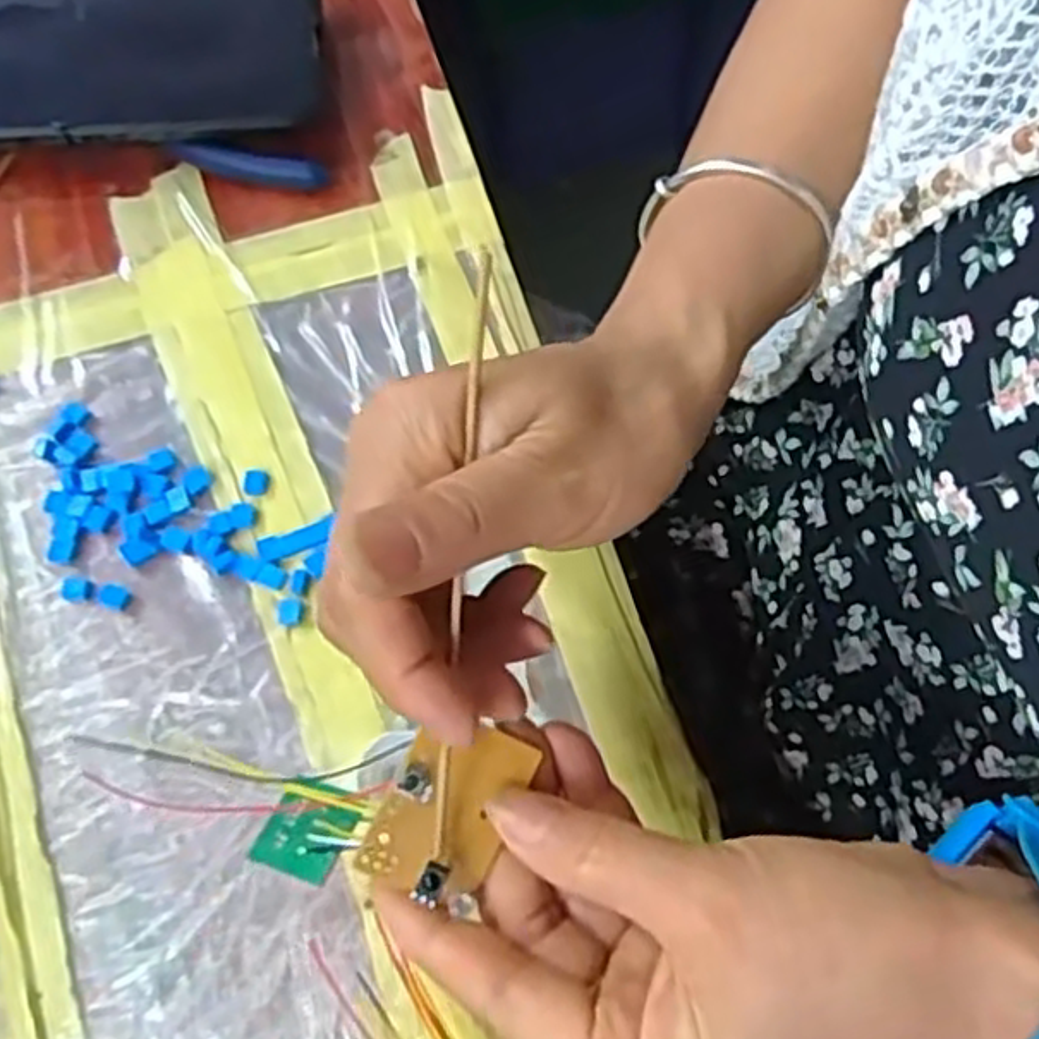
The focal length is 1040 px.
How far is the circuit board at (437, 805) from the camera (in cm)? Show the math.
Endpoints: (496, 725), (409, 899)
True span ≈ 4.7 cm
Span in pixels = sqrt((496 - 409)^2 + (899 - 725)^2) = 195 px
Distance = focal length * true span / span in pixels = 1040 * 4.7 / 195 = 25.1 cm
